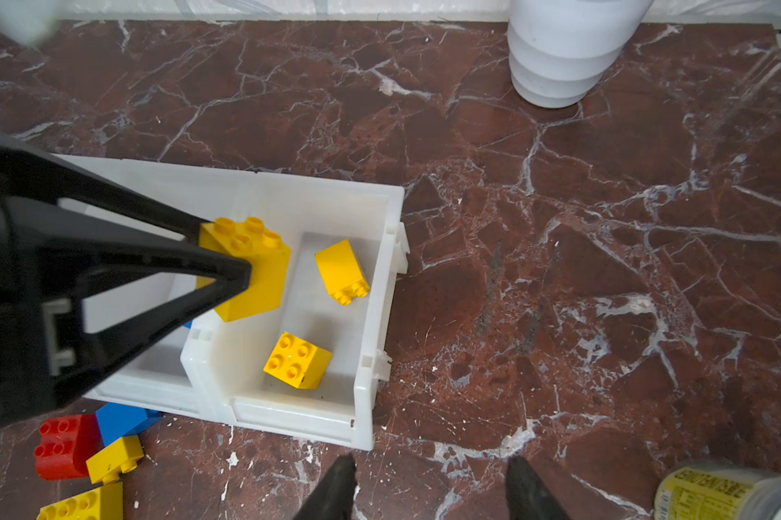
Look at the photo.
Input: After a quarter turn clockwise of the image, which of the studs-up yellow brick located at (87, 515) or the red studded plastic brick located at (71, 436) lies closer to the left edge?
A: the studs-up yellow brick
B: the red studded plastic brick
Output: A
Input: Relative to the gripper, which way, left or right in the camera view, is the blue plastic brick located at (122, 420)'s sideways misalignment?
A: left
B: right
Output: A
Input: Shifting the gripper to the camera's left: is that moving closer to the red studded plastic brick located at (71, 436)?
A: yes
B: no
Output: A
